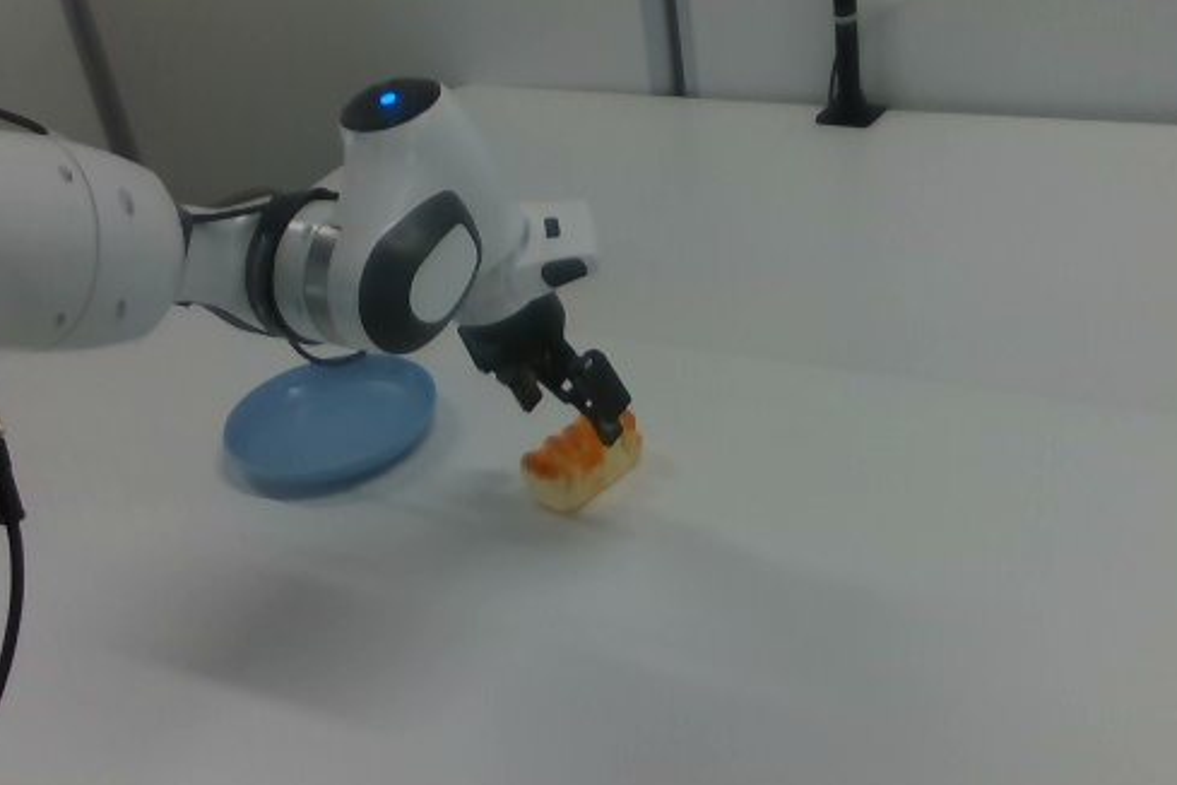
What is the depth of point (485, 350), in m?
1.09
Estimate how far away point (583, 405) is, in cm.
113.6
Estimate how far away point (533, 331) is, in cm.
108.2
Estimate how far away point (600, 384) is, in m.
1.11
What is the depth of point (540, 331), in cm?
108.7
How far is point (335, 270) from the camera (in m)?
0.92
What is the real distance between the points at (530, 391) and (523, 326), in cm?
15.6
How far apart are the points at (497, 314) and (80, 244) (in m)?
0.38
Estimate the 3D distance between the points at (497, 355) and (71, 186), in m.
0.42
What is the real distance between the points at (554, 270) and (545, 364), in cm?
10.0
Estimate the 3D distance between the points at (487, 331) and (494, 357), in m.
0.03
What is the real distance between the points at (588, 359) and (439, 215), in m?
0.20
